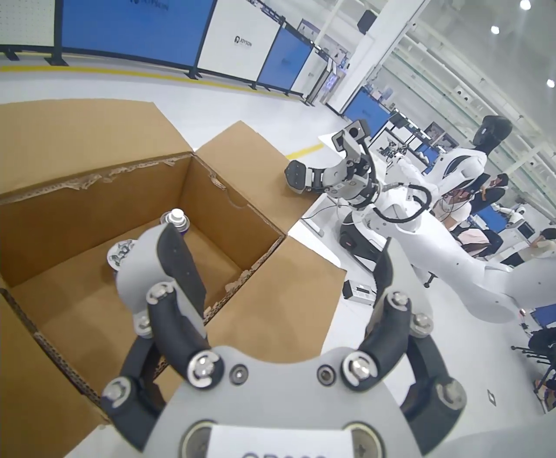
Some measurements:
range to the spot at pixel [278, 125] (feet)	10.7
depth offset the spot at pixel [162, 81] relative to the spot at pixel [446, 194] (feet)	2.5
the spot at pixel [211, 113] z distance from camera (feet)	7.7
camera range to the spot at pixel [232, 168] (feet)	1.2
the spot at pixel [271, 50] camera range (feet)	11.4
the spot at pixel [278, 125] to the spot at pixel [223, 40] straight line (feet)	4.3
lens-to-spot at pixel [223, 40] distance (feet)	8.6
